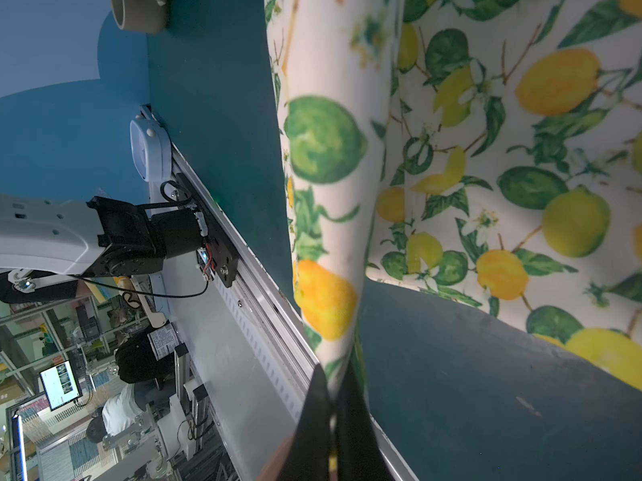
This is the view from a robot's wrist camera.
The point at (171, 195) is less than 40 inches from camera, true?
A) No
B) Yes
B
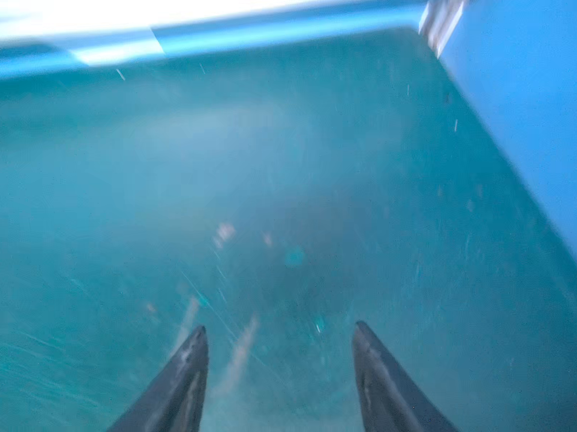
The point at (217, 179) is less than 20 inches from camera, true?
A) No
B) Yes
B
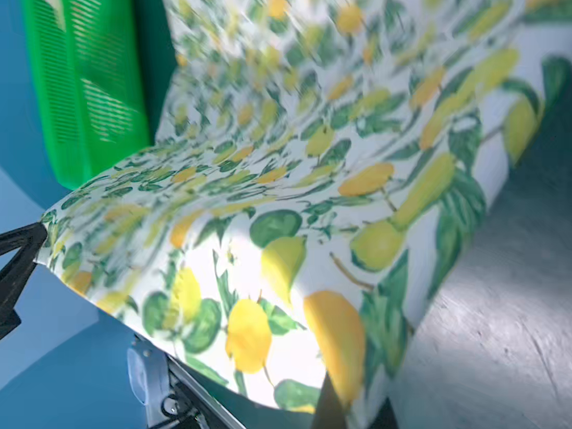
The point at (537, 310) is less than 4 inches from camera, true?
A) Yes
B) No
B
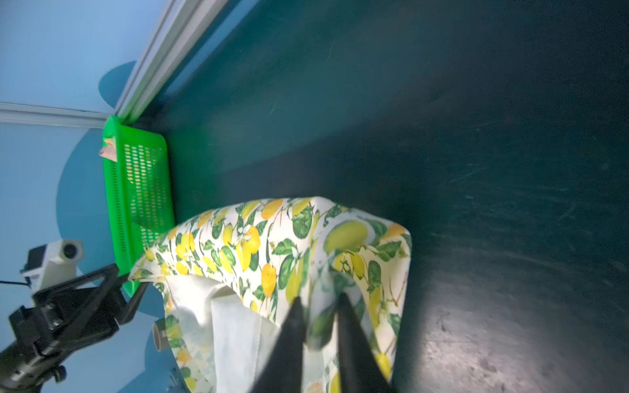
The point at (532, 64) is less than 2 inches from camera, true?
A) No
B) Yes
A
